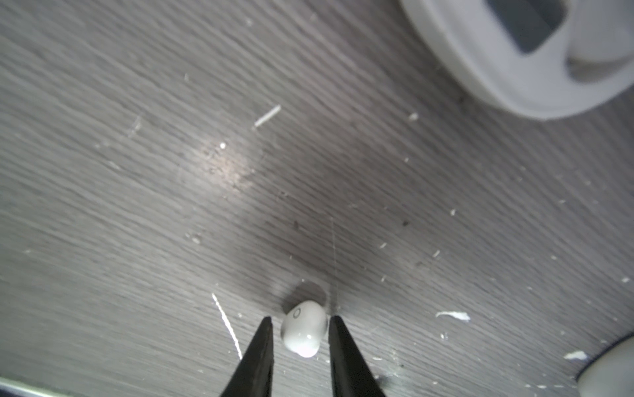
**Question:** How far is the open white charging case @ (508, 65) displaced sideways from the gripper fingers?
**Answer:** right: 4.2 centimetres

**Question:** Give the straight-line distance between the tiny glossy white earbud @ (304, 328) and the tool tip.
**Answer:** 0.4 centimetres

